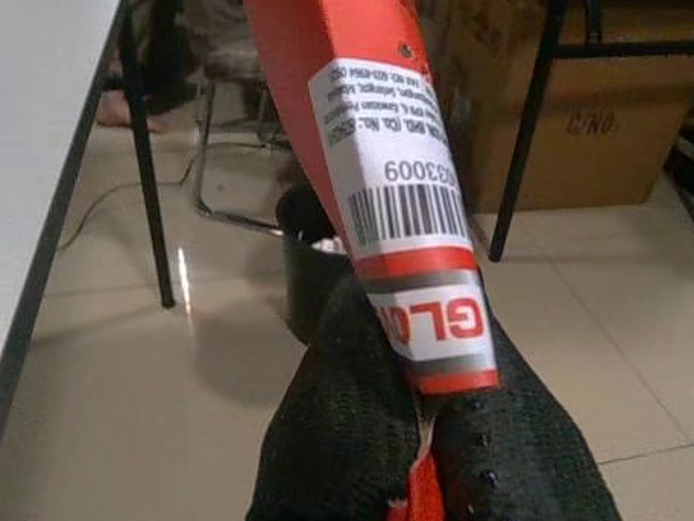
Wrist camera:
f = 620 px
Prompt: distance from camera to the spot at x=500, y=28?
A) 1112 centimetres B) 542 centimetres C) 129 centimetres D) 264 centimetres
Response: C) 129 centimetres

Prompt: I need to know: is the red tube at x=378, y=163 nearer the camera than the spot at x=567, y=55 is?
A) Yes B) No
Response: A) Yes

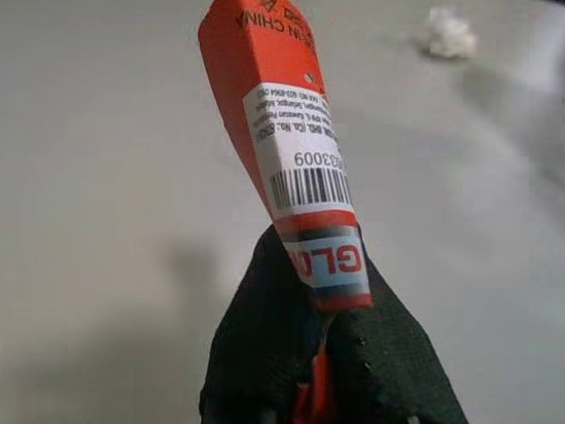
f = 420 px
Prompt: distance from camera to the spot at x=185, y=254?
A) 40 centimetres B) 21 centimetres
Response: B) 21 centimetres

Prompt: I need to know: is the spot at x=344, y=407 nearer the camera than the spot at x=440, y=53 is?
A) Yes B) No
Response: A) Yes

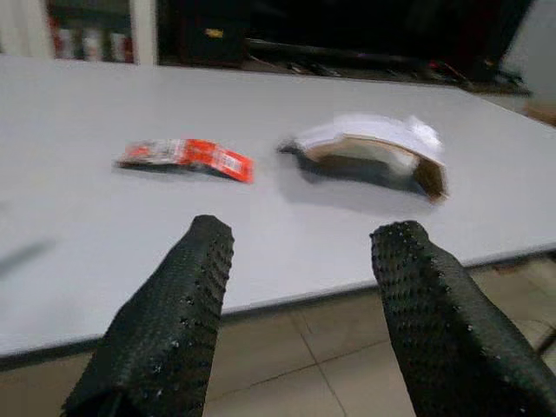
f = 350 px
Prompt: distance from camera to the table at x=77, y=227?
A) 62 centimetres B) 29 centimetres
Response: B) 29 centimetres

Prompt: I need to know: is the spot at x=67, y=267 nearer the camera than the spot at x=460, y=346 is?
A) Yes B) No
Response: B) No

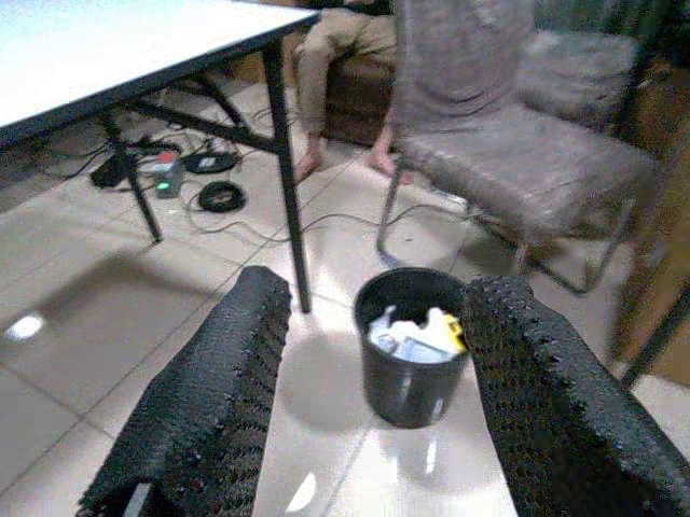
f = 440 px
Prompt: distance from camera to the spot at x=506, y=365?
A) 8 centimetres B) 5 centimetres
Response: A) 8 centimetres

